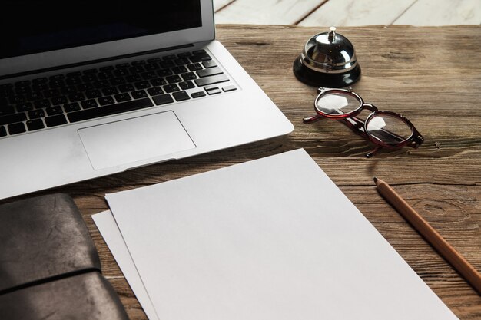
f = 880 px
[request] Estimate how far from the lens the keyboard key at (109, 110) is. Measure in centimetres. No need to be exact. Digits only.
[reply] 95
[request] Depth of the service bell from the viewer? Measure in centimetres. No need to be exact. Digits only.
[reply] 102
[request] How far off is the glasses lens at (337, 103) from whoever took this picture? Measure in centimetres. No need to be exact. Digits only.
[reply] 98
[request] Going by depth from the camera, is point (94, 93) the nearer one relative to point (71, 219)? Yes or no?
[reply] No
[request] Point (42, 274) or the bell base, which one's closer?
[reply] point (42, 274)
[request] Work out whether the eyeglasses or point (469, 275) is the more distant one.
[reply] eyeglasses
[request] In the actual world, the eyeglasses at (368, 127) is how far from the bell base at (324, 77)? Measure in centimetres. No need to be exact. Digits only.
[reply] 10
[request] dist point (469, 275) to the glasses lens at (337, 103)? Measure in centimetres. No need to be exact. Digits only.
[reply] 27
